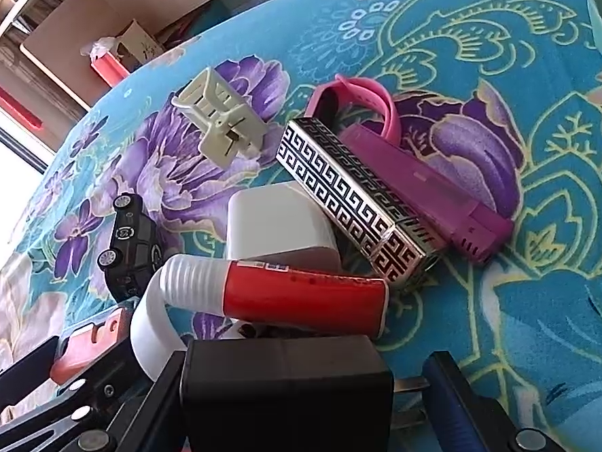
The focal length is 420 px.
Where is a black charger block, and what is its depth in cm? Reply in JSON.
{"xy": [286, 423], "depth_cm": 9.0}
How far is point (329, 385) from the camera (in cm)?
9.0
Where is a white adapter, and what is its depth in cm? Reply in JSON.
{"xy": [279, 226], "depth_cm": 15.3}
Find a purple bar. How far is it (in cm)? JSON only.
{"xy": [429, 192], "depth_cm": 14.2}
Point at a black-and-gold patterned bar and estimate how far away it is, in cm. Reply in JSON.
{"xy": [354, 206], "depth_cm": 14.4}
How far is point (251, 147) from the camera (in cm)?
23.3
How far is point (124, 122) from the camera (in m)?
0.384
